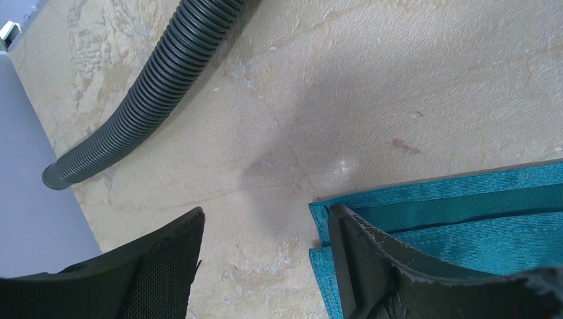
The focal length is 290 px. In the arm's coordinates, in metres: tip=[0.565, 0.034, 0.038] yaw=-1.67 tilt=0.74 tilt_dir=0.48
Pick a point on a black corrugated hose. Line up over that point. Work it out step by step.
Black corrugated hose: at (204, 19)
Spot straight below the gripper: (286, 199)
Offset right in the image: about -0.029 m
Offset up in the image: about 0.093 m
Image right, in the arm's axes = (cos(yaw), sin(yaw)) = (cos(-1.67), sin(-1.67)) = (-0.099, -0.995)
Image up, in the arm's axes = (-sin(yaw), cos(yaw)) = (0.995, -0.099)
Move = offset right * image right + offset up * image up = -0.029 * (-0.099, -0.995) + 0.093 * (0.995, -0.099) = (0.095, 0.020) m
Goal = tip + move = (0.565, 0.034) + (0.095, 0.020) = (0.660, 0.054) m
Length of the move = sqrt(0.095^2 + 0.020^2) = 0.097 m
Already lined up (within 0.02 m)? 0.097 >= 0.02, so no
